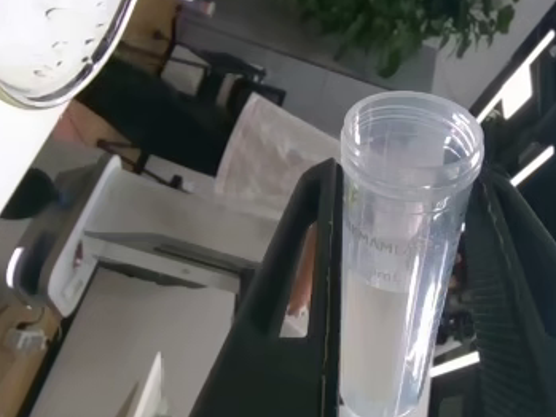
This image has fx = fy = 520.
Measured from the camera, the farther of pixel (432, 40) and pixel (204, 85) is pixel (432, 40).
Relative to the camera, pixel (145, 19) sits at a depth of 280 cm.
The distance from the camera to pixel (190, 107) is 174 cm.
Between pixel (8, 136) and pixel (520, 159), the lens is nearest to pixel (8, 136).
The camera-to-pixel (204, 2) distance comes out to 320 cm.
